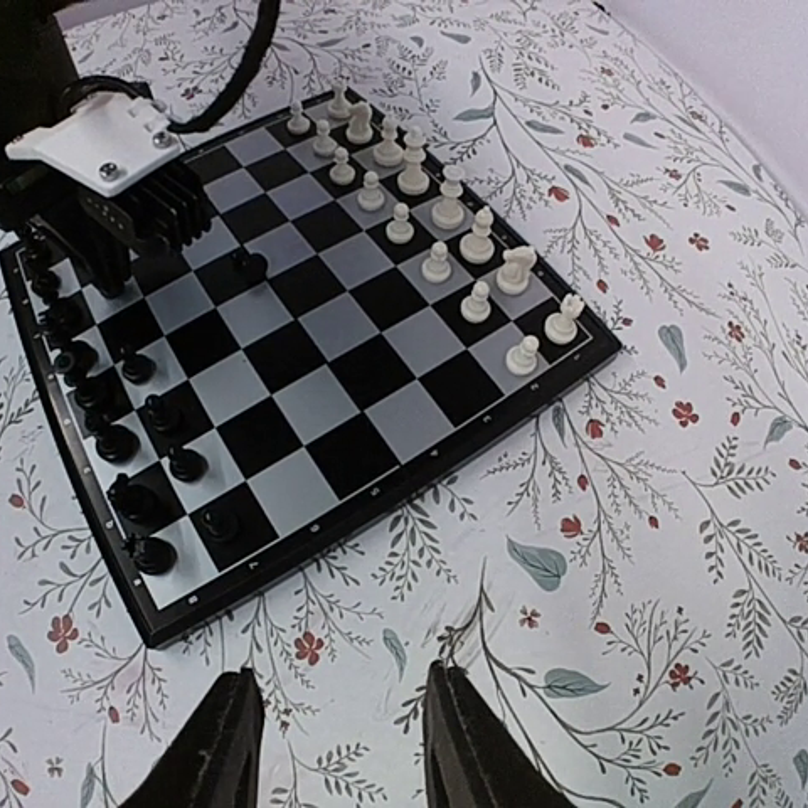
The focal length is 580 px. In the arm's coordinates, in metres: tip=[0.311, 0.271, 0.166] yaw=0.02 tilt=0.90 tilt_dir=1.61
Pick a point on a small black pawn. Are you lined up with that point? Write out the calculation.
Small black pawn: pixel (221, 526)
Going straight down, the gripper lands at: (349, 677)
Error right in the picture ~ -0.052 m
Error up in the picture ~ 0.065 m
Picture right, in the arm's axes = (cos(yaw), sin(yaw)) = (cos(0.02), sin(0.02)) = (1.000, 0.020)
Picture up, in the arm's axes = (-sin(yaw), cos(yaw)) = (-0.020, 1.000)
Move = error right * picture right + error up * picture up = -0.052 * (1.000, 0.020) + 0.065 * (-0.020, 1.000) = (-0.053, 0.064) m
Goal = tip + move = (0.311, 0.271) + (-0.053, 0.064) = (0.258, 0.335) m
Length of the move = sqrt((-0.053)**2 + 0.064**2) = 0.083 m
Lined up (within 0.02 m)? 0.083 >= 0.02, so no
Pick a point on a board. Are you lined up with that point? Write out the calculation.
Board: pixel (334, 386)
Going straight down, the gripper lands at: (349, 677)
Error right in the picture ~ -0.002 m
Error up in the picture ~ 0.136 m
Picture right, in the arm's axes = (cos(yaw), sin(yaw)) = (cos(0.02), sin(0.02)) = (1.000, 0.020)
Picture up, in the arm's axes = (-sin(yaw), cos(yaw)) = (-0.020, 1.000)
Move = error right * picture right + error up * picture up = -0.002 * (1.000, 0.020) + 0.136 * (-0.020, 1.000) = (-0.005, 0.136) m
Goal = tip + move = (0.311, 0.271) + (-0.005, 0.136) = (0.306, 0.407) m
Length of the move = sqrt((-0.005)**2 + 0.136**2) = 0.136 m
Lined up (within 0.02 m)? 0.136 >= 0.02, so no
